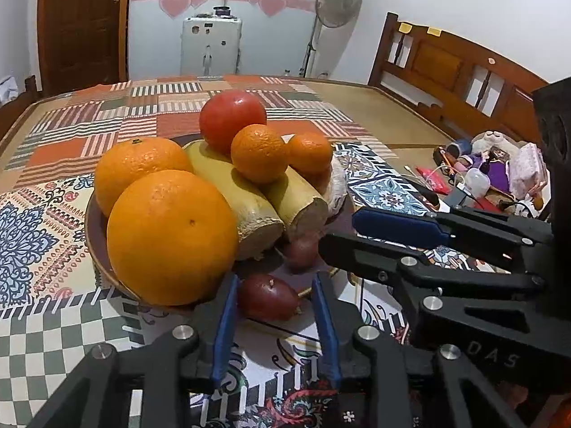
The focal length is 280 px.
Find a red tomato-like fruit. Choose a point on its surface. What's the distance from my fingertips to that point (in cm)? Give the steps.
Where the fingertips would meet: at (276, 282), depth ≈ 13.1 cm
Red tomato-like fruit: at (232, 110), depth ≈ 17.7 cm
Ahead = object depth − fingertip depth = 17.7 − 13.1 = 4.6 cm
Right of the fingertips ≈ -3.0 cm
Down from the fingertips ≈ -10.2 cm
Distance = √(ahead² + right² + down²) = √(4.6² + (-3.0)² + (-10.2)²) = 11.6 cm
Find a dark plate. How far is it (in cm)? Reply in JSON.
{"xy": [272, 262], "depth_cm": 16.9}
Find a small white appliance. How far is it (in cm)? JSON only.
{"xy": [210, 37], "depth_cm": 139.3}
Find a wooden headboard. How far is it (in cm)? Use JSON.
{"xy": [442, 63], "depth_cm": 108.3}
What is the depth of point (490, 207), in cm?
62.6
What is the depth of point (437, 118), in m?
1.21
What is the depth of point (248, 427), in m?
0.10
